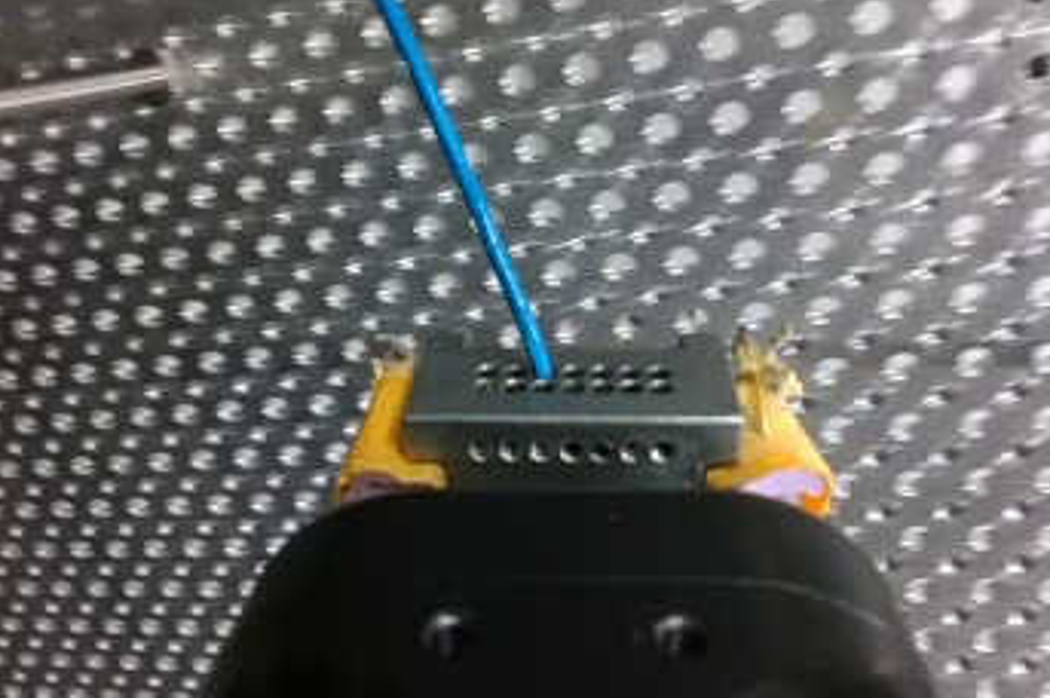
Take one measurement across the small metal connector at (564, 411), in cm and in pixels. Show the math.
Real span ≈ 4.4 cm
Edge pixels: (405, 411), (739, 411)
Span in pixels = 739 - 405 = 334 px
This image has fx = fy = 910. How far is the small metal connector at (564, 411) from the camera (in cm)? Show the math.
Distance = focal length * real span / span in pixels = 910 * 4.4 / 334 = 12.0 cm
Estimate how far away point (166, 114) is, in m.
0.31
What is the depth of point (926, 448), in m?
0.28
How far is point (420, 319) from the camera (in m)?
0.31
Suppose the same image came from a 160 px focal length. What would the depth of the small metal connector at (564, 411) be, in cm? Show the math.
Distance = focal length * real span / span in pixels = 160 * 4.4 / 334 = 2.1 cm
